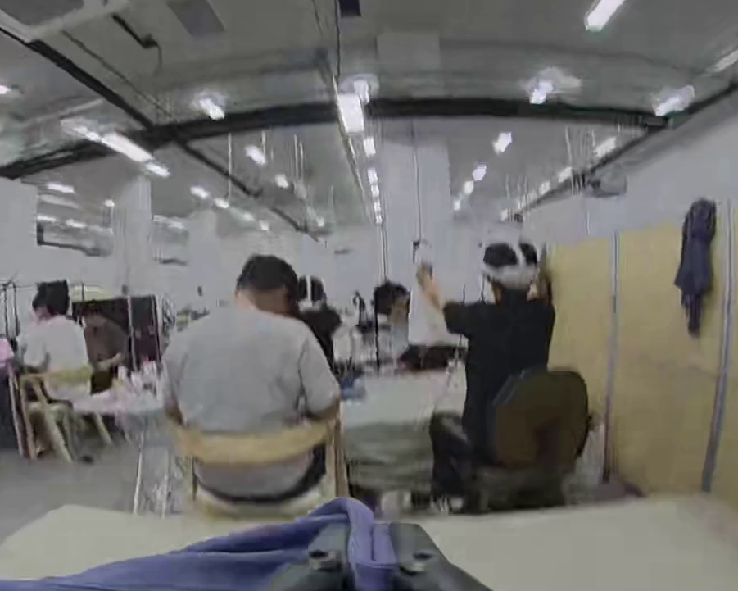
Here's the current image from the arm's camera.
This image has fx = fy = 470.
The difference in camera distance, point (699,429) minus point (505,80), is -508 cm.
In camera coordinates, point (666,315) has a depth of 184 cm.
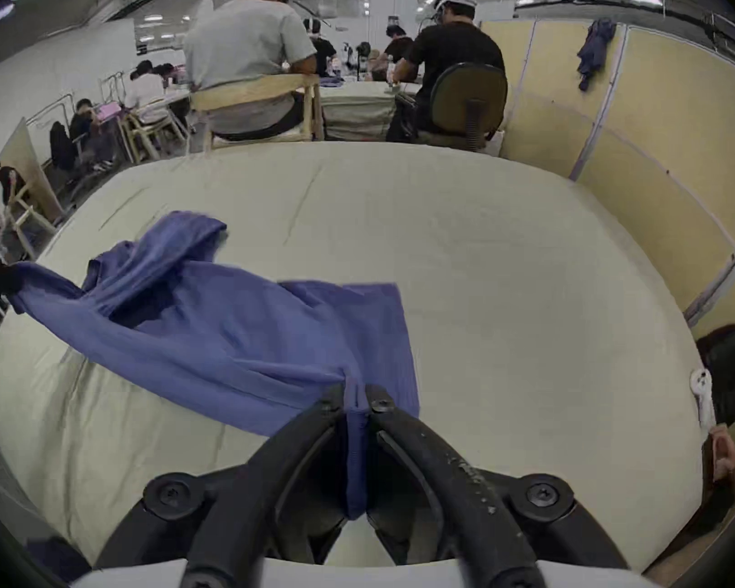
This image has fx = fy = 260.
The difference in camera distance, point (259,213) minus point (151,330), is 20 cm.
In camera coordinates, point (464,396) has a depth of 26 cm.
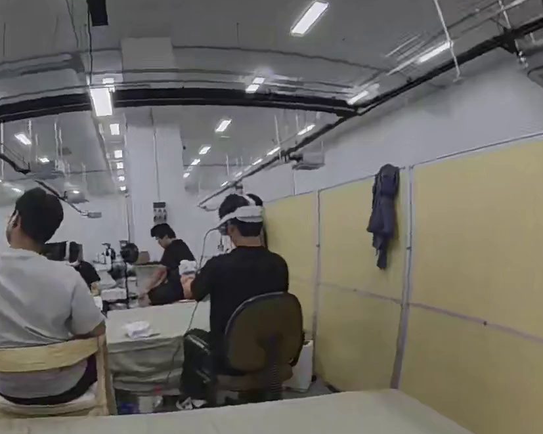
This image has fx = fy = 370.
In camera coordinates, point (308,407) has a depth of 117 cm.
